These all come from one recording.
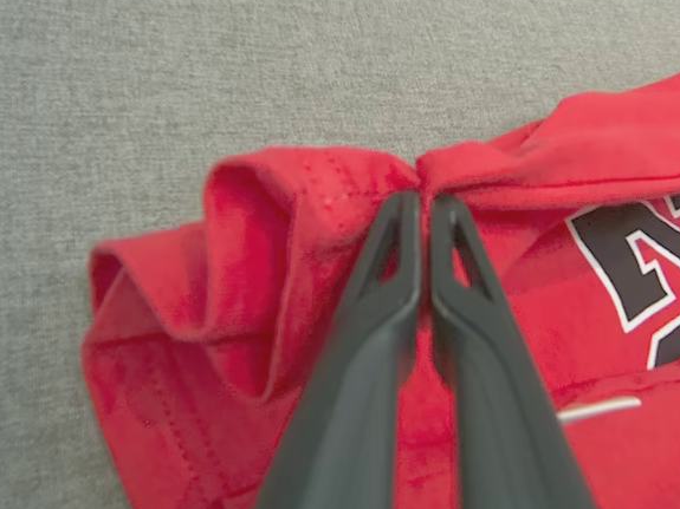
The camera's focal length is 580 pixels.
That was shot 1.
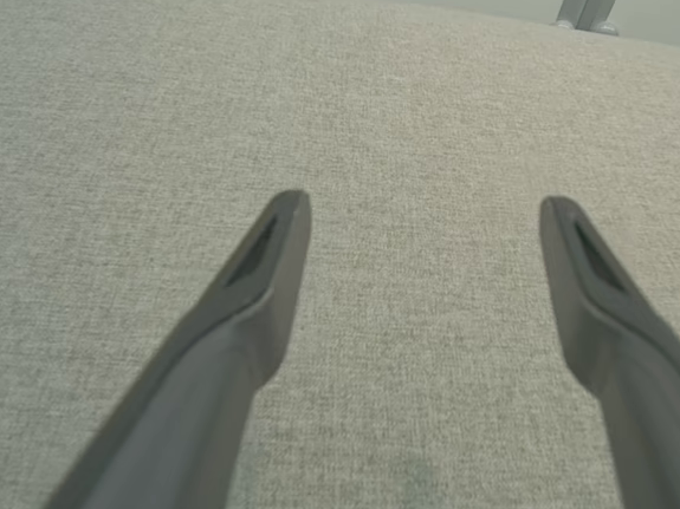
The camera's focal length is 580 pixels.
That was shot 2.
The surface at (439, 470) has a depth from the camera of 16 centimeters.
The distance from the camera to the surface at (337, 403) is 17 centimeters.
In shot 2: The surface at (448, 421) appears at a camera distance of 16 centimeters.
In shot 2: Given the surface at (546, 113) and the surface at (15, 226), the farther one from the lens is the surface at (546, 113).
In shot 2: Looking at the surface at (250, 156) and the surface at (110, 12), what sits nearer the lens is the surface at (250, 156).
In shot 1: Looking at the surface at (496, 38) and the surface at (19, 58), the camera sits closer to the surface at (19, 58).
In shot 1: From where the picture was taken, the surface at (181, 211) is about 14 centimeters away.
